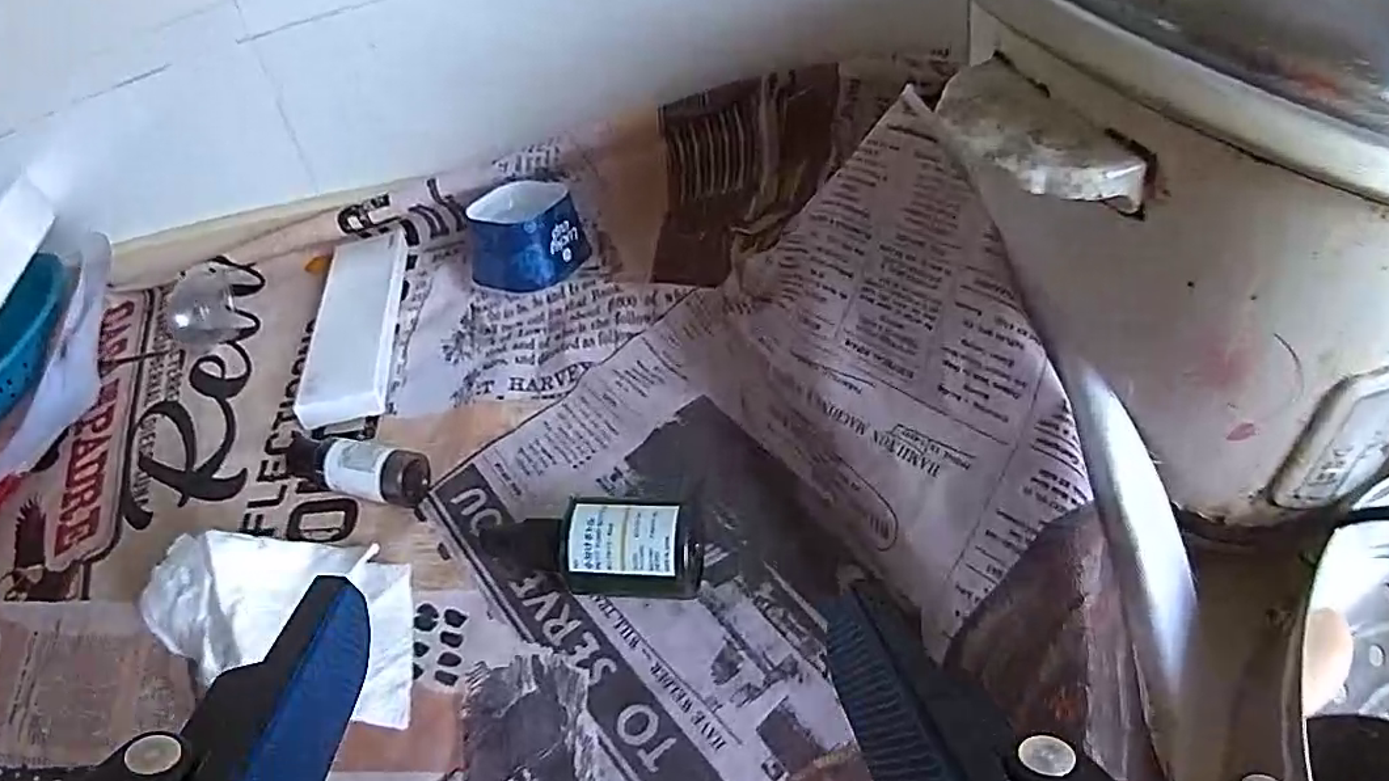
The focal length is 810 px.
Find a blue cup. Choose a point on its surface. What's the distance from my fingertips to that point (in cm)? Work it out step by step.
Where the fingertips would meet: at (598, 612), depth ~ 12.9 cm
Blue cup: at (524, 240), depth ~ 43.9 cm
Forward = object depth - fingertip depth = 43.9 - 12.9 = 31.0 cm
Right of the fingertips ~ -3.8 cm
Down from the fingertips ~ -11.9 cm
Total distance = sqrt(forward**2 + right**2 + down**2) = sqrt(31.0**2 + (-3.8)**2 + (-11.9)**2) = 33.4 cm
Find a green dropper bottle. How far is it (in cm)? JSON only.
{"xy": [616, 548], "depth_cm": 29.6}
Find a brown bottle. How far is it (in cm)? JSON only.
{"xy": [367, 469], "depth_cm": 36.4}
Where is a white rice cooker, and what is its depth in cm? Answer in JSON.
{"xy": [1232, 207], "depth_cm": 16.4}
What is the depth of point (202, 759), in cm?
7.4
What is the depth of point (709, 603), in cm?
31.3
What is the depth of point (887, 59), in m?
0.42
